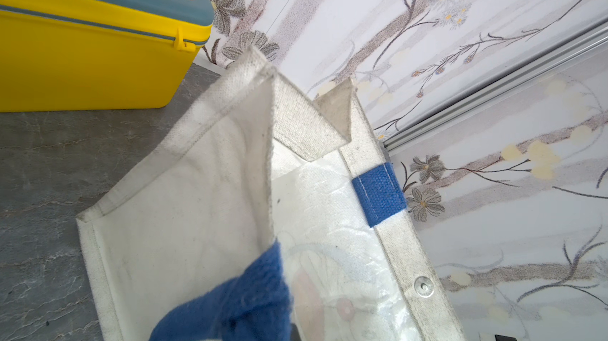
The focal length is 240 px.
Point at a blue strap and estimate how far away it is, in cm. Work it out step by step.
Position in the image: (376, 185)
Opposite edges: (369, 170), (389, 216)
Size in pixels = sqrt((389 - 369)^2 + (216 - 170)^2) = 50 px
Physical size ≈ 3.9 cm
Distance = focal length * physical size / size in pixels = 240 * 3.9 / 50 = 18.7 cm
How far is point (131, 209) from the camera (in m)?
0.193
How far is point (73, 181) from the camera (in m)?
0.224
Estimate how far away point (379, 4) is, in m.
0.422
